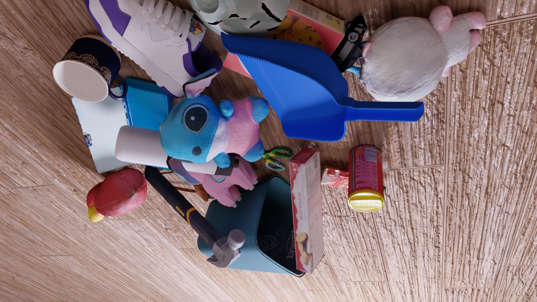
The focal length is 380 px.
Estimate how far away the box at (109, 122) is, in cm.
78.8
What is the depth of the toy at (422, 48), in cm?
54.6
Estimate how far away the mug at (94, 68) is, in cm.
64.6
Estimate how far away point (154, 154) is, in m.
0.724
